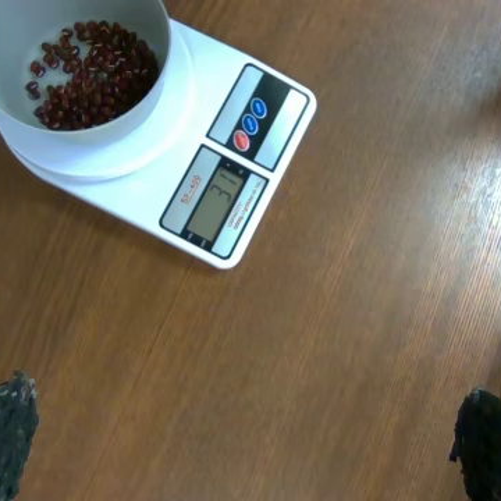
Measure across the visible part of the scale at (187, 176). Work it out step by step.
Actual size ≈ 15.3 cm
Edge pixels: (103, 209), (192, 29)
Apparent size = sqrt((192 - 103)^2 + (209 - 29)^2) = 201 px
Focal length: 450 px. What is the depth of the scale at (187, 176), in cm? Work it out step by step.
Depth = focal length * actual size / apparent size = 450 * 15.3 / 201 = 34.3 cm
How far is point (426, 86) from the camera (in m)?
0.37
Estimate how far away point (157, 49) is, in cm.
30.6
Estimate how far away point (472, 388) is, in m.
0.33
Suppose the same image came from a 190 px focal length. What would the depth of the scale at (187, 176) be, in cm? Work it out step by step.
Depth = focal length * actual size / apparent size = 190 * 15.3 / 201 = 14.5 cm
